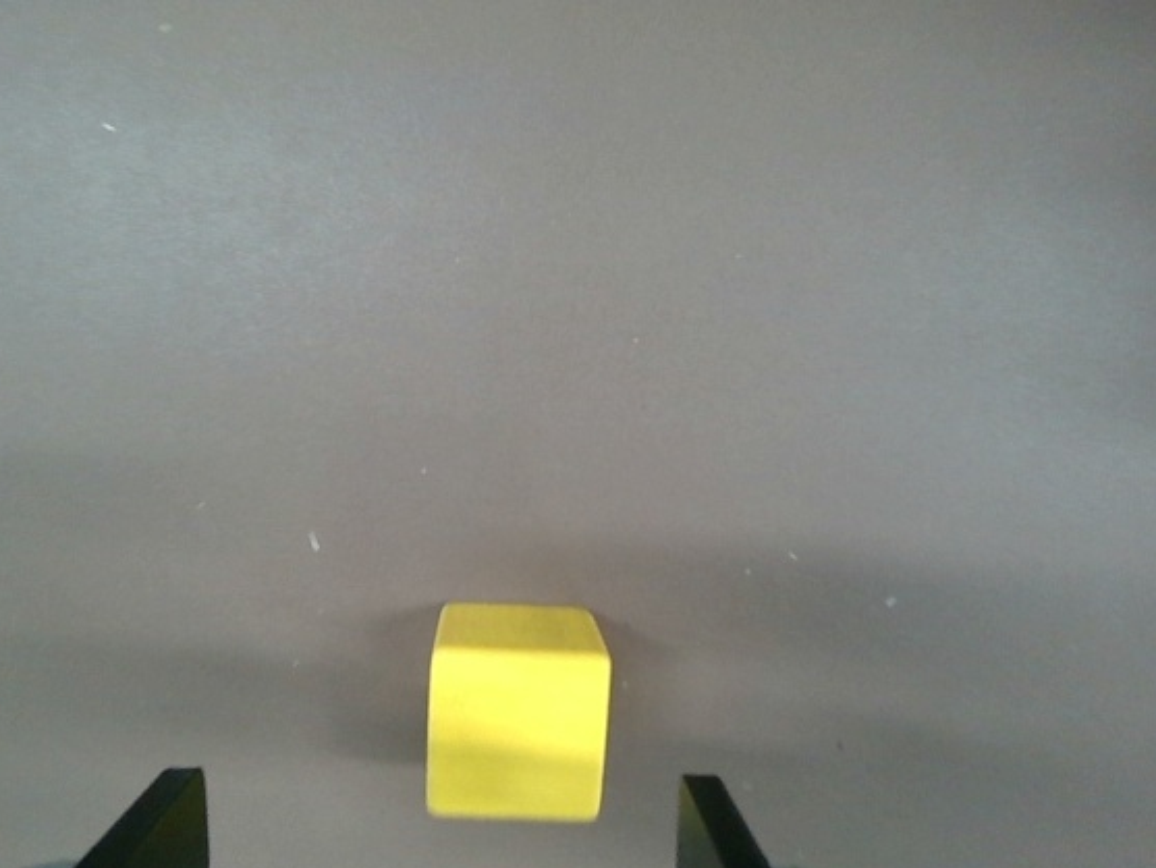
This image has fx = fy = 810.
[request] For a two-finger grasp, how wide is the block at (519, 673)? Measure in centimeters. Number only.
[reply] 4.9
